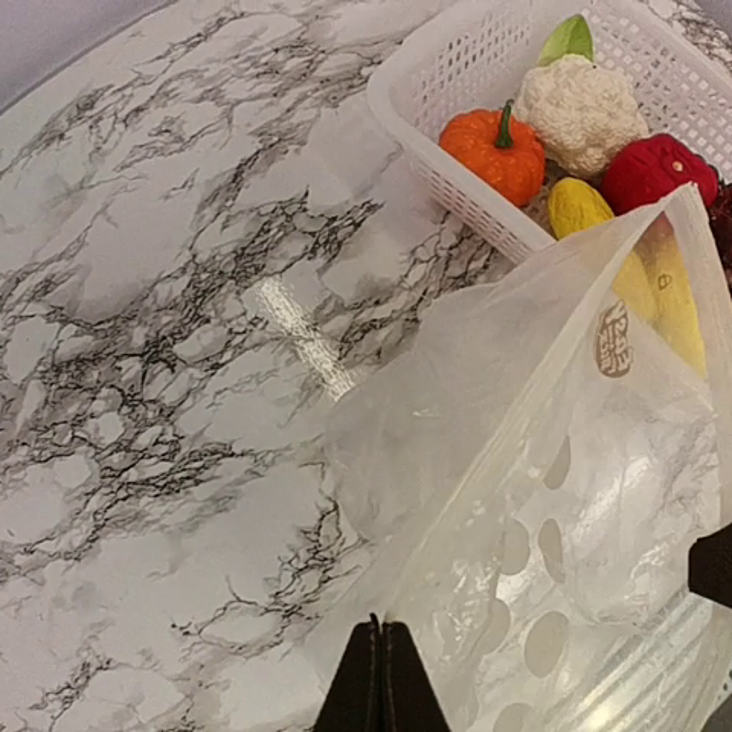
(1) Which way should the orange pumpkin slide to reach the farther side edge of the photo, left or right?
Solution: Left
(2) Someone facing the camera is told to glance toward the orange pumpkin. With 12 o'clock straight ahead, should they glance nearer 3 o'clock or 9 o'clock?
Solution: 9 o'clock
